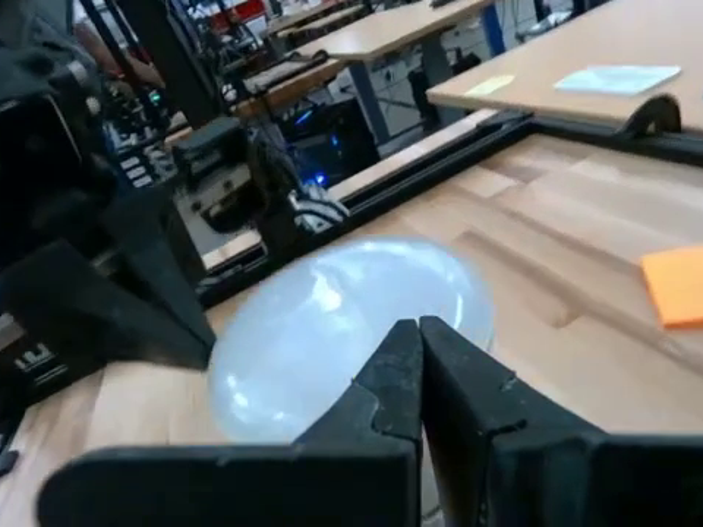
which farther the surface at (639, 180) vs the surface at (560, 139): The surface at (560, 139)
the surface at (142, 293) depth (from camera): 19.2 centimeters
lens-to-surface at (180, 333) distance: 17.4 centimeters
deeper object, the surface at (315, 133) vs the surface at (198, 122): The surface at (315, 133)
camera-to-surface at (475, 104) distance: 90.7 centimeters
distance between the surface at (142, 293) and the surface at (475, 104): 84.6 centimeters
